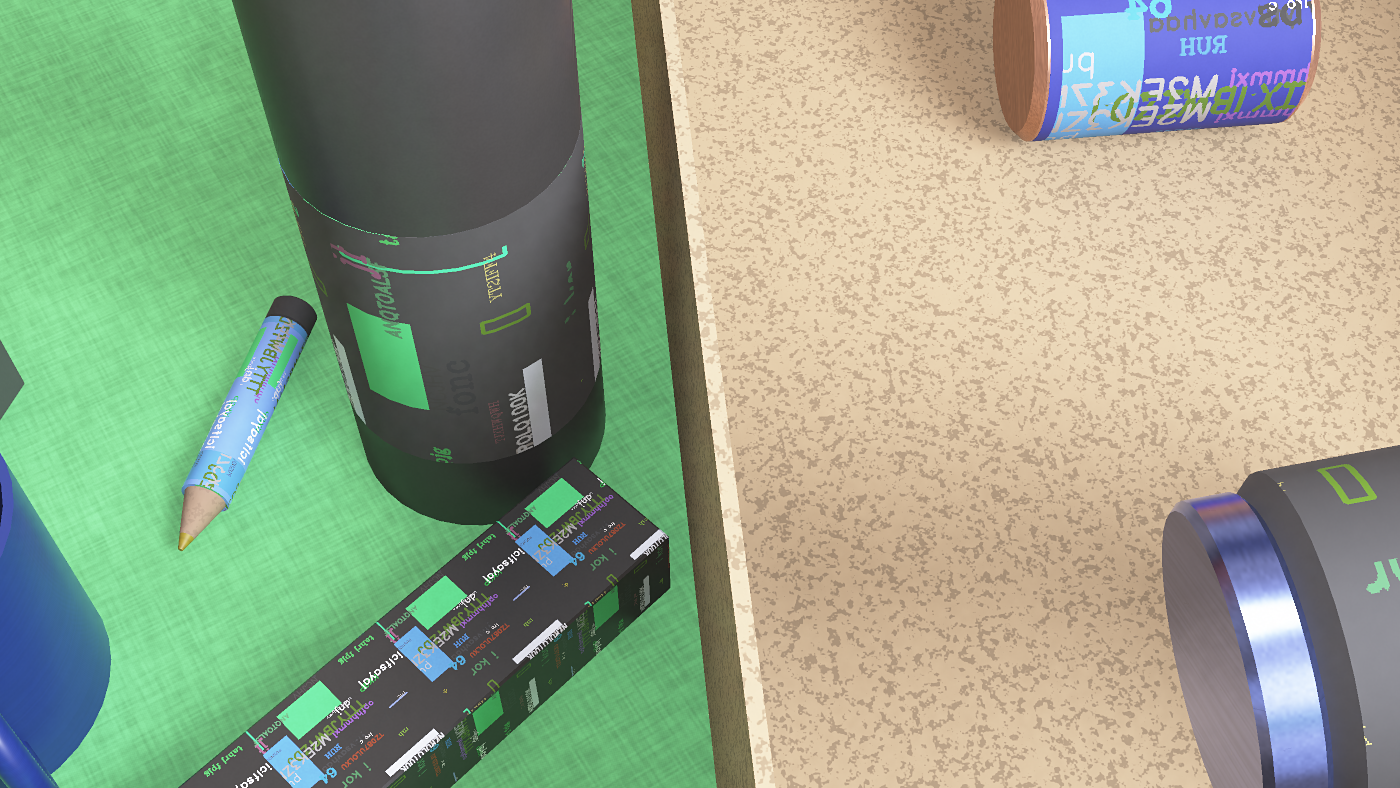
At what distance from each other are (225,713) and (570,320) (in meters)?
0.17

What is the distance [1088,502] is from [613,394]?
174mm

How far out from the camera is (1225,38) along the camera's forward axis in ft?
2.12

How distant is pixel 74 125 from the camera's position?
71.0 centimetres

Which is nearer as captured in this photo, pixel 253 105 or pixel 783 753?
pixel 783 753

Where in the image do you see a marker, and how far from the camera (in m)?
(244, 415), 0.607 m

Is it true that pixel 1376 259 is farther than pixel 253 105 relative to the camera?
No

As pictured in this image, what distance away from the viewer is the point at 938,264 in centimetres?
66.3

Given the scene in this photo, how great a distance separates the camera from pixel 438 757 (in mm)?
524

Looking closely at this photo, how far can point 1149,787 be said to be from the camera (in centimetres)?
54.2

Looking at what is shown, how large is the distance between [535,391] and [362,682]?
0.10 metres

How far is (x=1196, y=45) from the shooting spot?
0.65 metres

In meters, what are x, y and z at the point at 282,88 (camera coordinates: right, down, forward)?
(-0.107, -0.078, 0.441)

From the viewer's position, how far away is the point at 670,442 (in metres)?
0.62

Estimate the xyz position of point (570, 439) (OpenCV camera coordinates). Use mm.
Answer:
(-44, 15, 586)

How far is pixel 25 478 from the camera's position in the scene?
2.007ft

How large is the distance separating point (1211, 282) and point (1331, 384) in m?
0.06

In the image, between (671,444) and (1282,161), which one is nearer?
(671,444)
